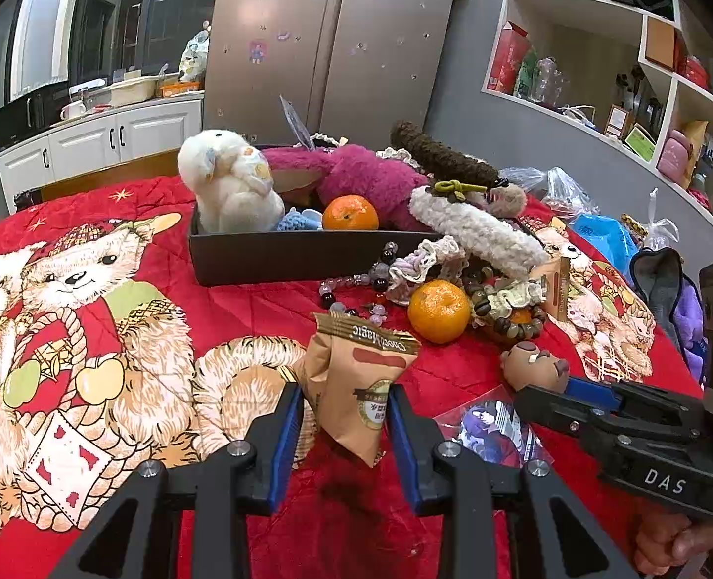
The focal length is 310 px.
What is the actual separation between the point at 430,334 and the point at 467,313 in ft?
0.091

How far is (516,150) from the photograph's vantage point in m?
0.857

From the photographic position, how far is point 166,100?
1028mm

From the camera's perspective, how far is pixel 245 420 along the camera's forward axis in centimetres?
12.5

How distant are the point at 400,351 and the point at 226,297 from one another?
0.122 meters

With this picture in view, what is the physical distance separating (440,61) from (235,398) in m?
1.474

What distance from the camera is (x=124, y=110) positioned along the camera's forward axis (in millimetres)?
944

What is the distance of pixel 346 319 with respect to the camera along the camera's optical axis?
0.348ft

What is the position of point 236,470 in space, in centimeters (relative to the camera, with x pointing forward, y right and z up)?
(6.5, -3.2, -4.8)

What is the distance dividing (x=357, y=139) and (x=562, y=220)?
90.0 cm

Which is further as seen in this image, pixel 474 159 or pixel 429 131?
pixel 429 131

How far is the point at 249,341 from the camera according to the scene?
161 mm

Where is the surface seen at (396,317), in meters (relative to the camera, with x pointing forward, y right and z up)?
(0.199, 0.027, -0.018)

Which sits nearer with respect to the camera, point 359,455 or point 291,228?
point 359,455

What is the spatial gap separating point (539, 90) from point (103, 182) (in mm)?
1236

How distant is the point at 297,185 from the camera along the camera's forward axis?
239 millimetres

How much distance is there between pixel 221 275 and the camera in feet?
0.609

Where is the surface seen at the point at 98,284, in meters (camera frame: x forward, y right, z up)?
(0.163, -0.188, 0.008)

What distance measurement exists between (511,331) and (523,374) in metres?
0.032

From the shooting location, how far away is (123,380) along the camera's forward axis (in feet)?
0.391

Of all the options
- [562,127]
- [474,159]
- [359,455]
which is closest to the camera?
[359,455]

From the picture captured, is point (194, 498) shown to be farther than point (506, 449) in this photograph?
No

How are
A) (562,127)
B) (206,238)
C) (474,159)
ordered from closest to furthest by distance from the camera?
(206,238) → (474,159) → (562,127)
